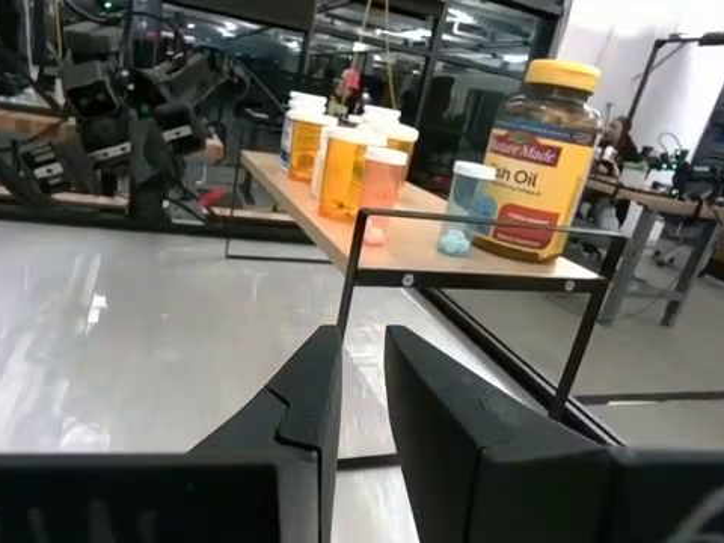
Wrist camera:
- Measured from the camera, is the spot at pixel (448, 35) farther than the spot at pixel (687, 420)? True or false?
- True
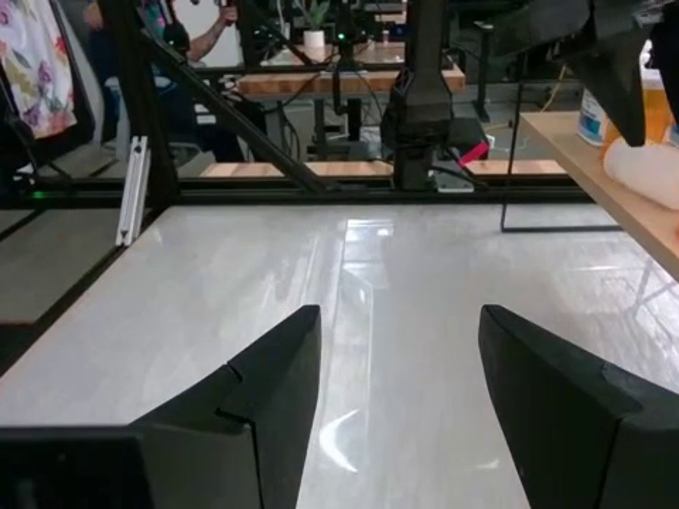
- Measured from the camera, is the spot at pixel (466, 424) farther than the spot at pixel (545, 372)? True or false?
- True
